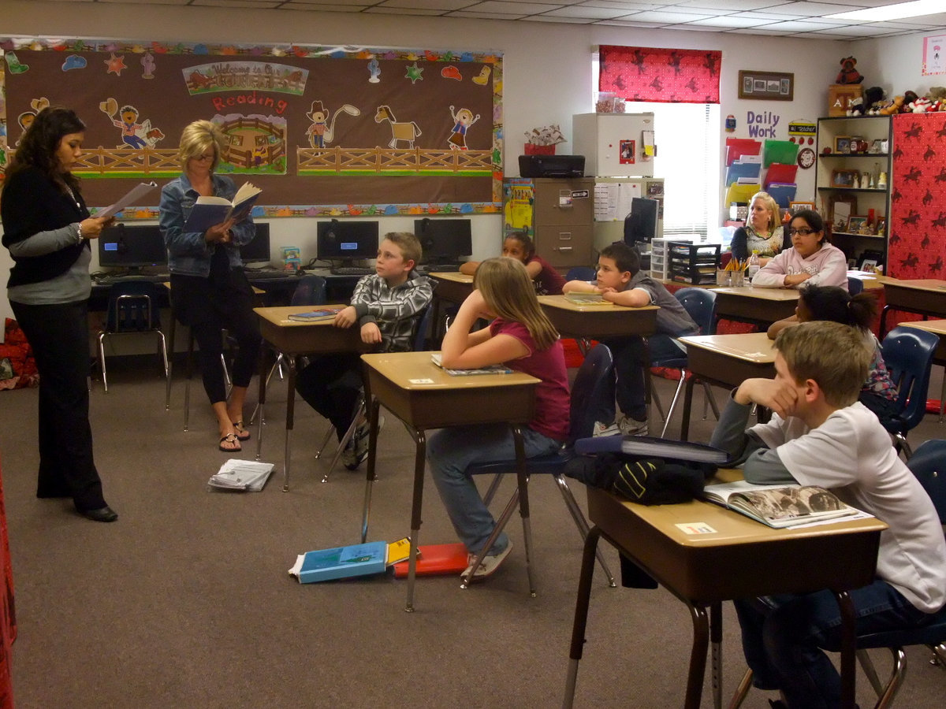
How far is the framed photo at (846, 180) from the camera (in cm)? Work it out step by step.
Edge pixels: (832, 178), (860, 179)
True span ≈ 28.2 cm
Apparent span = √((860 - 832)² + (179 - 178)²) = 28 px
Focal length ≈ 950 px
Depth = focal length · true span / apparent span = 950 · 28.2 / 28 = 956.8 cm
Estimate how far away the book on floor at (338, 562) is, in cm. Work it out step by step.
Edge pixels: (289, 571), (388, 556)
True span ≈ 33.8 cm
Apparent span = √((388 - 289)² + (571 - 556)²) = 100 px
Depth = focal length · true span / apparent span = 950 · 33.8 / 100 = 321.1 cm
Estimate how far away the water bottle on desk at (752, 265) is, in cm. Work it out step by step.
Edge pixels: (753, 253), (751, 281)
True span ≈ 18.0 cm
Apparent span = √((753 - 751)² + (281 - 253)²) = 28 px
Depth = focal length · true span / apparent span = 950 · 18.0 / 28 = 610.7 cm
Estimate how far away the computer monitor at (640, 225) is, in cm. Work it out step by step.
Edge pixels: (640, 197), (635, 246)
True span ≈ 38.7 cm
Apparent span = √((640 - 635)² + (246 - 197)²) = 49 px
Depth = focal length · true span / apparent span = 950 · 38.7 / 49 = 750.3 cm
